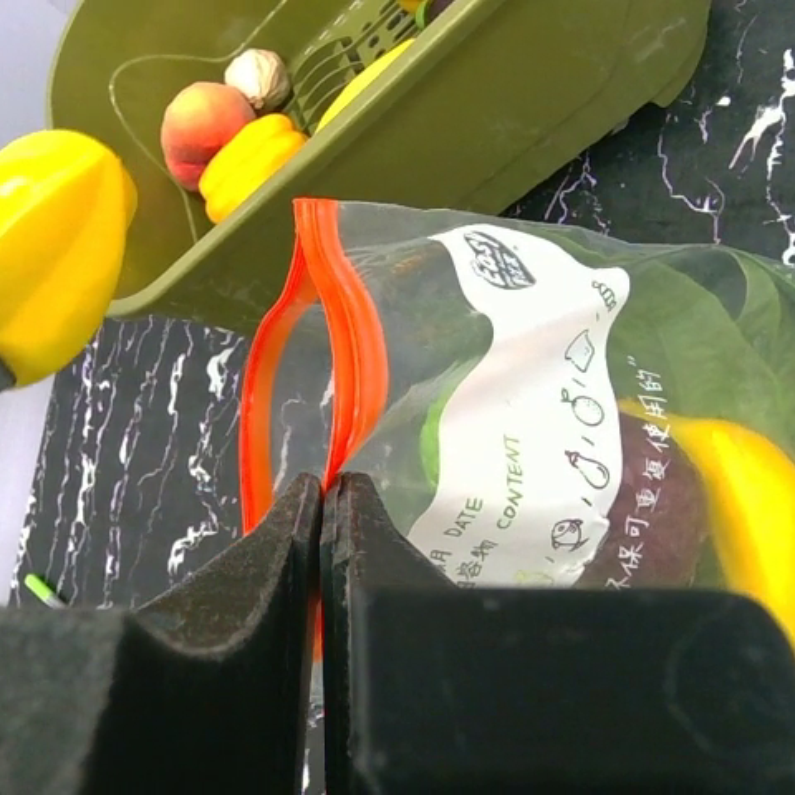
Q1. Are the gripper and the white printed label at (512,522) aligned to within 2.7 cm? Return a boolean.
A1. False

